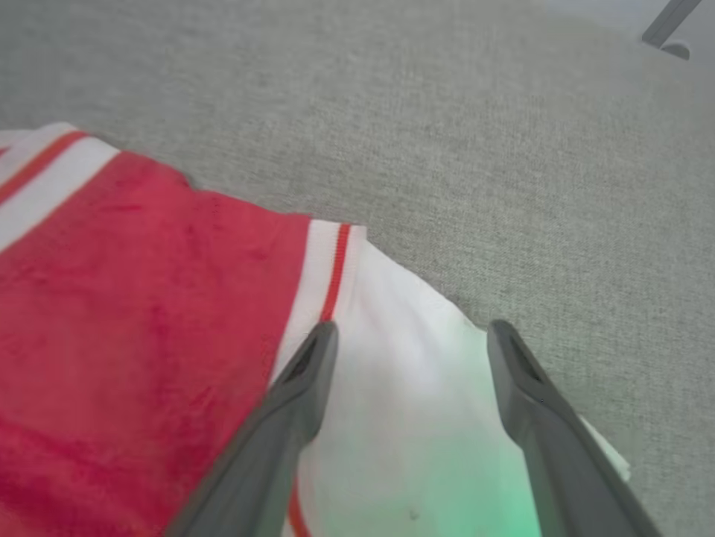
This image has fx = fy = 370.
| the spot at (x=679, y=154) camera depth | 18 cm. |
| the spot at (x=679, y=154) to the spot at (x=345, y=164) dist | 19 cm. |
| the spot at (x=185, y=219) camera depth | 12 cm. |
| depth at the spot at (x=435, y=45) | 18 cm. |
